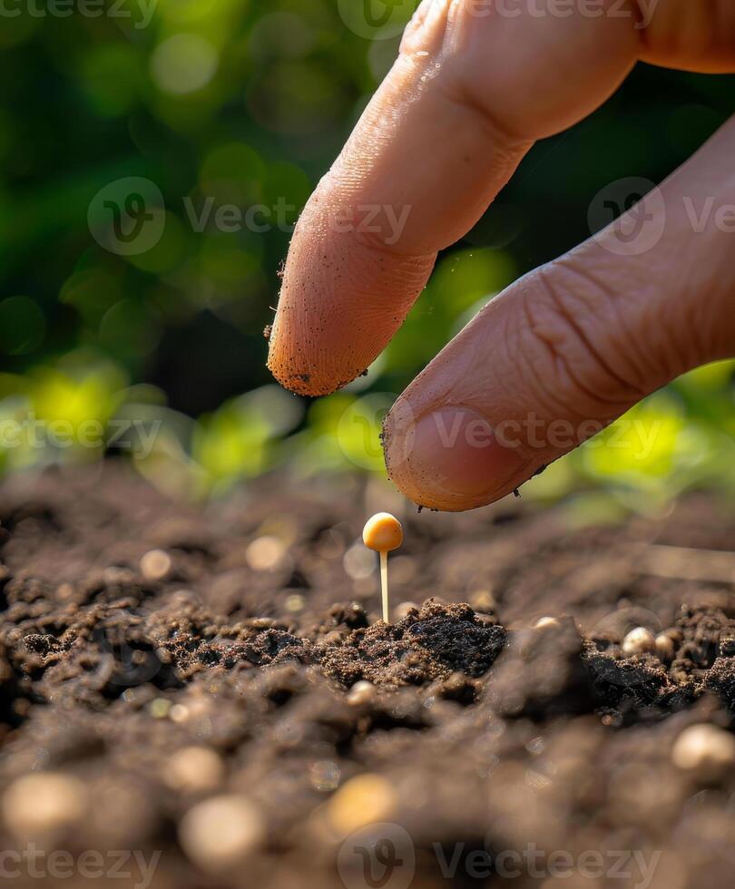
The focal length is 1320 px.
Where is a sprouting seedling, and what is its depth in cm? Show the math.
Position in the image: (383, 544)
Edges: (382, 512), (386, 622)
Span in pixels = √((386 − 382)² + (622 − 512)²) = 110 px
Actual span ≈ 1.7 cm
Depth = focal length × actual span ÷ span in pixels = 1320 × 1.7 ÷ 110 = 20.4 cm
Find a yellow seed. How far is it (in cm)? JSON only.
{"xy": [361, 803], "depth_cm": 14.0}
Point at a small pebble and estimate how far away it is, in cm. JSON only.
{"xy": [220, 832], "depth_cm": 13.5}
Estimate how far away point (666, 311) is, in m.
0.172
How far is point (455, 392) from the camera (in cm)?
18.7
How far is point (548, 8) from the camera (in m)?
0.187
